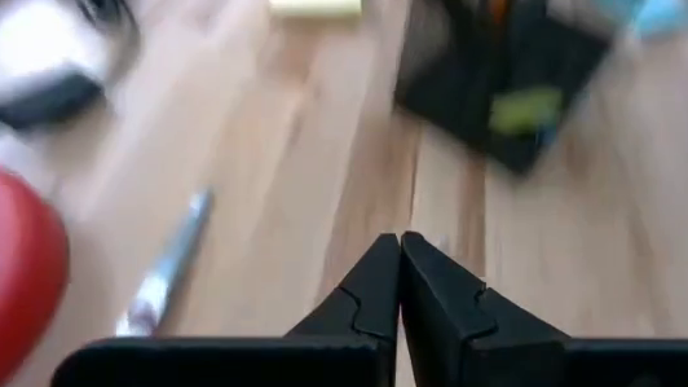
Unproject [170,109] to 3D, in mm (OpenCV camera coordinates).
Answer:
(-117, -57, 286)

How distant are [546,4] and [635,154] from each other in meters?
0.189

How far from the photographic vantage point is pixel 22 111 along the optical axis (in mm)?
251

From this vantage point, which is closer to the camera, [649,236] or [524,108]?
[649,236]

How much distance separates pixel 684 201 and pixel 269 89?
29.4 cm

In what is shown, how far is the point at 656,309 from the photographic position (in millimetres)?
220

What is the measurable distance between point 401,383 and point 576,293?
0.110 m

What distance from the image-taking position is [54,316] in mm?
206

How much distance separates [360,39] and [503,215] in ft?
0.618

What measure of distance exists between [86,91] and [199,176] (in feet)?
0.319

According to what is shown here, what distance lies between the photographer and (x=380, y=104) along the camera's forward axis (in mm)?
300

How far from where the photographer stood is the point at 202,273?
0.221m

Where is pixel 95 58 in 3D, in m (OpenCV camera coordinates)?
(-0.180, -0.098, 0.310)

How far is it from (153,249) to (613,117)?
329 millimetres

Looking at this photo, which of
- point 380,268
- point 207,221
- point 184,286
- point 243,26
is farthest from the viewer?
point 243,26

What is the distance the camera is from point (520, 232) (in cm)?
24.4

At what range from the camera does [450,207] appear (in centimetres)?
25.2

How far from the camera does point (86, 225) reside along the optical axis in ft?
0.769

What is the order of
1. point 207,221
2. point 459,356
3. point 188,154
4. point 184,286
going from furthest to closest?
point 188,154
point 207,221
point 184,286
point 459,356

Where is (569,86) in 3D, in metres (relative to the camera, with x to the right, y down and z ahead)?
(0.181, -0.086, 0.323)

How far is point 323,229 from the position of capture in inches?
9.42

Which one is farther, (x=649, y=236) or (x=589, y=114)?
(x=589, y=114)

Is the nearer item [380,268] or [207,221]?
[380,268]
